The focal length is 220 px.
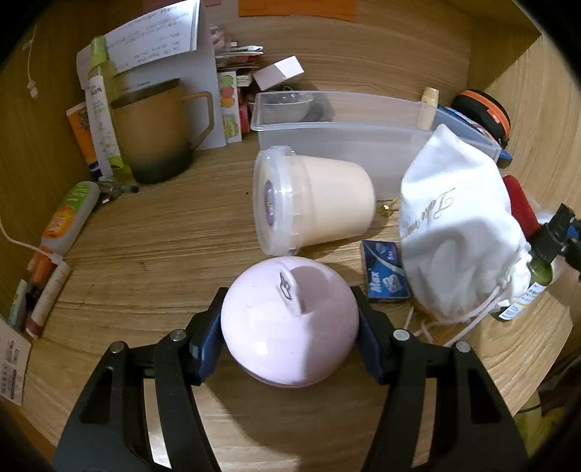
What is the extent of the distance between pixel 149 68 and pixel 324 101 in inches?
9.58

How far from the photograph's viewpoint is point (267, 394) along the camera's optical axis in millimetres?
88

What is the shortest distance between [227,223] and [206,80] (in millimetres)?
200

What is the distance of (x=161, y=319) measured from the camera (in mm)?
115

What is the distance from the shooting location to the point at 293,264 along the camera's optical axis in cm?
9.5

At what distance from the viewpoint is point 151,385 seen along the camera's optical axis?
8.4 centimetres

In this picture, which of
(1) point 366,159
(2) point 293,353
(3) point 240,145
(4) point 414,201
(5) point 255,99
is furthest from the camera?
(3) point 240,145

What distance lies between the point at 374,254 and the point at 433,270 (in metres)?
0.05

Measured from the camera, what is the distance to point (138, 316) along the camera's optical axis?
0.12 metres

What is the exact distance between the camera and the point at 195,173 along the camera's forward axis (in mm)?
242

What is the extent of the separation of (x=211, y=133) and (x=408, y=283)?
296 millimetres

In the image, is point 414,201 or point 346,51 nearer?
point 414,201

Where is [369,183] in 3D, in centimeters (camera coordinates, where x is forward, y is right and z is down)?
(13.2, 5.0, -3.3)

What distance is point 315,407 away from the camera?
0.08m

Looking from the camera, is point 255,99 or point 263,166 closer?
point 263,166

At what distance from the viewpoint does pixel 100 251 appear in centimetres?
15.3

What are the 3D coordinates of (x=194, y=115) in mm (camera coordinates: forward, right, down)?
(230, -118, -148)

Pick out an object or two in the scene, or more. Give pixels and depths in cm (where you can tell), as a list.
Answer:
- brown mug (156, 134): 19.0 cm
- white drawstring bag (458, 232): 8.4 cm
- round pale pink case (287, 327): 7.4 cm
- blue Max box (387, 272): 13.1 cm
- clear lid (276, 203)
